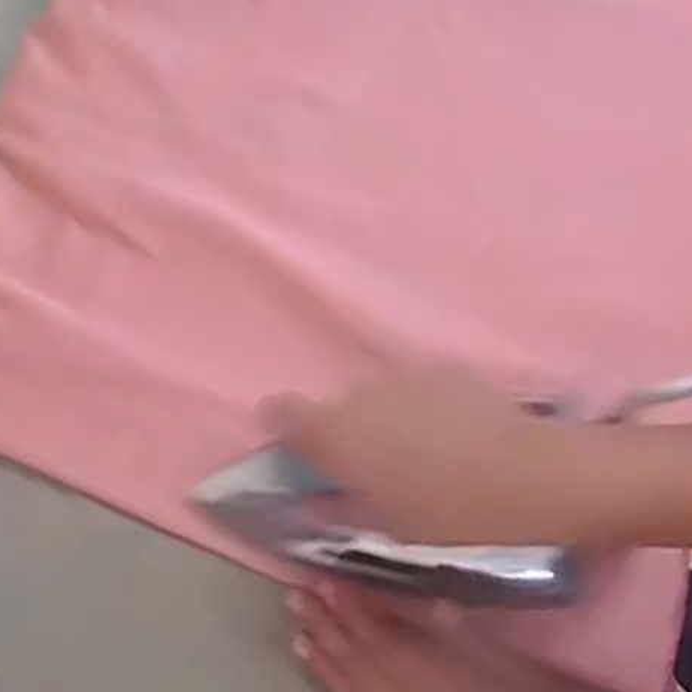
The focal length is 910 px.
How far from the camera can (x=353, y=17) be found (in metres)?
0.602

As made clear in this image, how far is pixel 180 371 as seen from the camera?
1.735 ft

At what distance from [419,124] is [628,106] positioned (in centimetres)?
13.5

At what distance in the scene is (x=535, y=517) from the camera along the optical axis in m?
0.354

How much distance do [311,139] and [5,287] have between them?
0.206 meters

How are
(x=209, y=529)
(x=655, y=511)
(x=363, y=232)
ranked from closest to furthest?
(x=655, y=511) → (x=209, y=529) → (x=363, y=232)

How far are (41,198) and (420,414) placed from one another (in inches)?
12.55

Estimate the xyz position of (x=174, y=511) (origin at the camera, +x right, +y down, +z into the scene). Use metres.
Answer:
(-0.093, 0.090, 0.505)

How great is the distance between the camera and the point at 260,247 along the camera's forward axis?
54.7cm

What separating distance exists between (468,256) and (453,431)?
0.207m

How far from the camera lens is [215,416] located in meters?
0.513

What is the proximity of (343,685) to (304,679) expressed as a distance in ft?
0.075

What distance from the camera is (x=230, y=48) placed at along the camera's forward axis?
23.60 inches

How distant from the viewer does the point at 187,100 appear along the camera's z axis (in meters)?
0.586

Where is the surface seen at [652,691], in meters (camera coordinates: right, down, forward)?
(0.154, 0.173, 0.450)

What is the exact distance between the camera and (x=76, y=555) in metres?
0.487

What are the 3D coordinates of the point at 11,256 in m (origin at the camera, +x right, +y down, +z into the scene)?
(-0.201, -0.054, 0.562)

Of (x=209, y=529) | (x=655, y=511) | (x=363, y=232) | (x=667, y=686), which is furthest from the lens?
(x=363, y=232)

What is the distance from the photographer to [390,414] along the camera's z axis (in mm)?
370

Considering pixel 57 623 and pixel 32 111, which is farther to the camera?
pixel 32 111

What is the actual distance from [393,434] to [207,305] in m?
0.206

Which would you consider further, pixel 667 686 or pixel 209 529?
pixel 209 529

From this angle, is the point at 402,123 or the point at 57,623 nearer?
the point at 57,623
